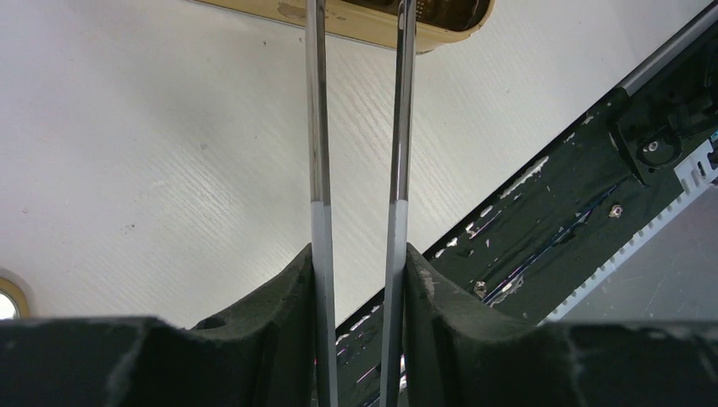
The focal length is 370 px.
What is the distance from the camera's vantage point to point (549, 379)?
33 millimetres

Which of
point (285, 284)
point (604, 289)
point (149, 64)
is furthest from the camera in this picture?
point (604, 289)

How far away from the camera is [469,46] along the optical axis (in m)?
0.239

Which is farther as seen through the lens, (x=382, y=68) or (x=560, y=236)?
(x=560, y=236)

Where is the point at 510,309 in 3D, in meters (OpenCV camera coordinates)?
(0.118, 0.084, 0.294)

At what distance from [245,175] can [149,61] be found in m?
0.080

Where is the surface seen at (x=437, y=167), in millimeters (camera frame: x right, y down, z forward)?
(50, -26, 253)

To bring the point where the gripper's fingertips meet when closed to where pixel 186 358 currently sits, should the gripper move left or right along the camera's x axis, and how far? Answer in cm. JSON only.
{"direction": "left", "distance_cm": 1.7}

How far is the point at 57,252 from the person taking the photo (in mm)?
211

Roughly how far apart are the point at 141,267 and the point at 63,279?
43 millimetres

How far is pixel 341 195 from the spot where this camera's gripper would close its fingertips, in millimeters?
97

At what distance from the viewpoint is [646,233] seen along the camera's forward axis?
12.19 inches

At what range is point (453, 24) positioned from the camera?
7.55 inches

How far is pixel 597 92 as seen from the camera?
0.883ft

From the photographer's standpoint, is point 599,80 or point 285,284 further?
point 599,80

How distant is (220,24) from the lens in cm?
20.4

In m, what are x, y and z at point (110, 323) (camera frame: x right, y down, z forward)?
(-0.025, 0.012, 0.035)

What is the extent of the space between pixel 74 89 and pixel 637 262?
1.403 feet

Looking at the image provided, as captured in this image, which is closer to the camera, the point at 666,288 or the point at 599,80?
the point at 599,80

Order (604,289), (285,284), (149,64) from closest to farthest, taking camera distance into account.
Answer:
1. (285,284)
2. (149,64)
3. (604,289)

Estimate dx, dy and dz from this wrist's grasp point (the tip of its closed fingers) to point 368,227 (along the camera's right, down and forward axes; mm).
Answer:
(5, -3, 103)

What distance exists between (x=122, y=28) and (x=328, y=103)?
0.383ft

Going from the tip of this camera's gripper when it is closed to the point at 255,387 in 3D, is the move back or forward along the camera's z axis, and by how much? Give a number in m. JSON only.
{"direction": "back", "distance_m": 0.093}

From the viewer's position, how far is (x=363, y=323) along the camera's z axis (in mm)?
269

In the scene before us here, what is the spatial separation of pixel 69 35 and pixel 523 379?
251 millimetres

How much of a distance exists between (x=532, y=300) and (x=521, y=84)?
0.170 meters

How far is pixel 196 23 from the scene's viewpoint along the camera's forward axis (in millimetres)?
201
